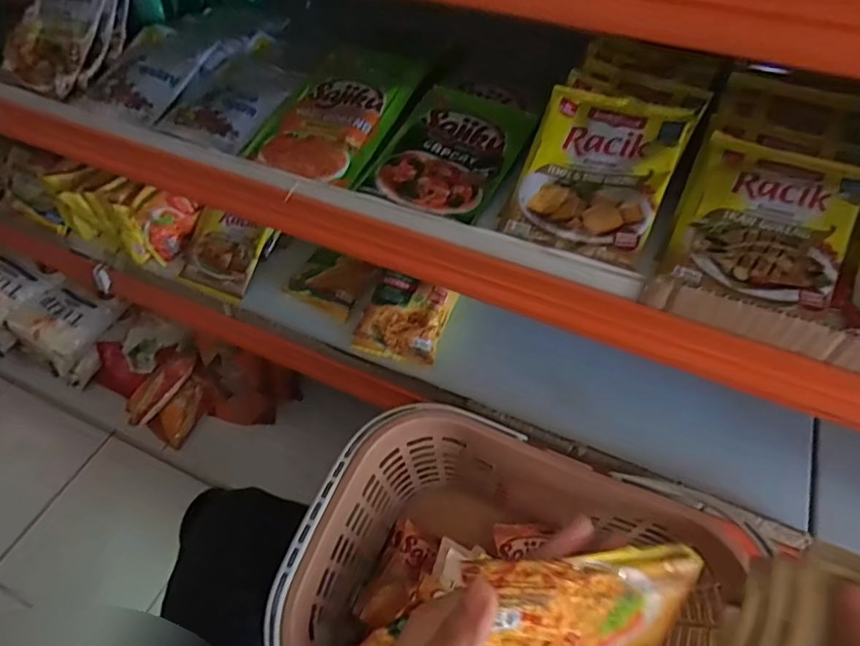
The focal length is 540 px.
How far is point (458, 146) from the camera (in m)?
0.426
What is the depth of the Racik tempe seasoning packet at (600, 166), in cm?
38.2
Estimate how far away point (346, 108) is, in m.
0.452
